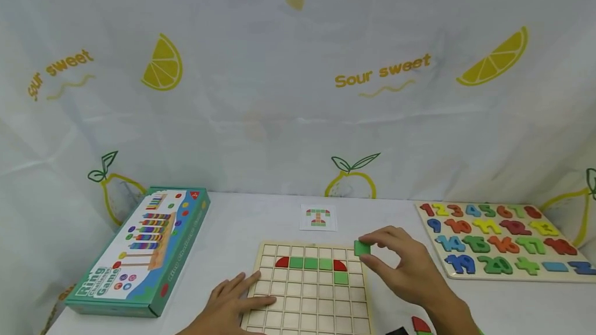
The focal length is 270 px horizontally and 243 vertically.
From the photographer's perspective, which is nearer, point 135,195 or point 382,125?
point 382,125

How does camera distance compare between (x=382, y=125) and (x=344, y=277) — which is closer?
(x=344, y=277)

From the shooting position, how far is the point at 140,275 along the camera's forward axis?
47.3 centimetres

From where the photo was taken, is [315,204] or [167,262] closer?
[167,262]

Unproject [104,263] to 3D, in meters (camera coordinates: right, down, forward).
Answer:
(-0.356, 0.196, 0.490)

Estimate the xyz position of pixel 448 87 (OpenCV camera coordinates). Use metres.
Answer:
(0.291, -0.170, 0.532)

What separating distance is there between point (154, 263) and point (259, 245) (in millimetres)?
202

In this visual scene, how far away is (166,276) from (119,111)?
1.237 feet

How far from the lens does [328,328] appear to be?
1.456ft

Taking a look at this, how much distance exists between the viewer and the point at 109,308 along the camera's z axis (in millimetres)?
431

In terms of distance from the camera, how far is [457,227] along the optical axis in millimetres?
617

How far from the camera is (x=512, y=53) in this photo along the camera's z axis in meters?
0.51

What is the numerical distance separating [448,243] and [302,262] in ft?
1.04

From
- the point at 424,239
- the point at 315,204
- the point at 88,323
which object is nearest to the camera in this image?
the point at 88,323

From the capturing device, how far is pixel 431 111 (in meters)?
0.56

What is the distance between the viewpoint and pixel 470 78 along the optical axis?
1.742 ft

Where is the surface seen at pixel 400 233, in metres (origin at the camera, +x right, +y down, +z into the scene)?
(0.148, 0.108, 0.393)

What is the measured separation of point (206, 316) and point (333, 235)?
0.999 feet

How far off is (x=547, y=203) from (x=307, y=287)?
640mm

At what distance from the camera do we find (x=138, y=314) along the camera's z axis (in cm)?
43.1

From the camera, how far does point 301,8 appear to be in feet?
1.44

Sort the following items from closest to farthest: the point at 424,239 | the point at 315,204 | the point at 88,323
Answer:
the point at 88,323 < the point at 424,239 < the point at 315,204

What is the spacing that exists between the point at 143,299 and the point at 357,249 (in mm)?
360
